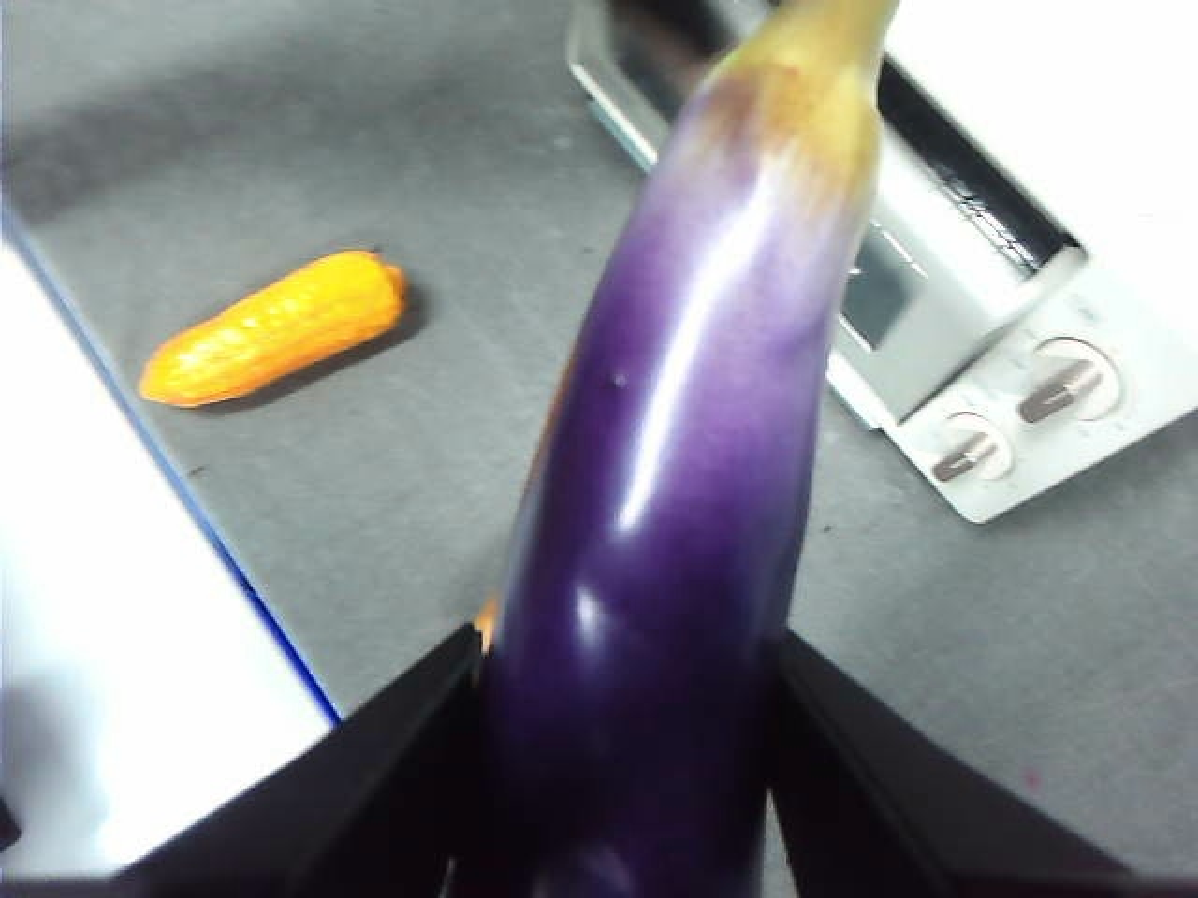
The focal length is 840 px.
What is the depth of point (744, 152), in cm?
10.4
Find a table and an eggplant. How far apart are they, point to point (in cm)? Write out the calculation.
Table: at (433, 451), depth ≈ 45.0 cm
Eggplant: at (684, 487), depth ≈ 9.2 cm
Offset across the image ≈ 10.4 cm
Depth offset = 45.0 - 9.2 = 35.8 cm
Straight-line distance = √(offset across the image² + depth offset²) = √(10.4² + 35.8²) = 37.3 cm
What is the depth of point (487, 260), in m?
0.498
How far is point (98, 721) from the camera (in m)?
0.382
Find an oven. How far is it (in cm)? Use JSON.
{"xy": [974, 281], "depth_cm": 34.8}
